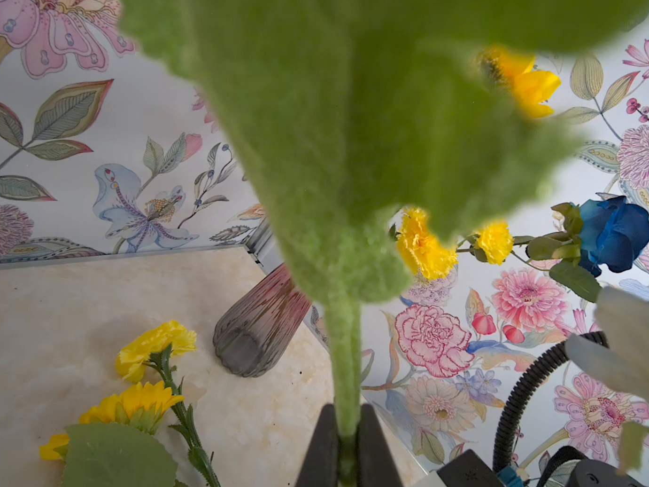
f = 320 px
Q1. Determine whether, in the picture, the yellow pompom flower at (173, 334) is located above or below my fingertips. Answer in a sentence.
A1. In the picture, the yellow pompom flower at (173, 334) is above the fingertips.

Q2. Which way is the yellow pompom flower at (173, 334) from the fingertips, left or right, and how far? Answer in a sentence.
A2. Lining my fingers up with the yellow pompom flower at (173, 334) takes a sideways move of 199 millimetres left.

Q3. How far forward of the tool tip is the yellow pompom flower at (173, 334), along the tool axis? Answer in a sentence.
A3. The axial distance from the jaws to the yellow pompom flower at (173, 334) is 214 millimetres.

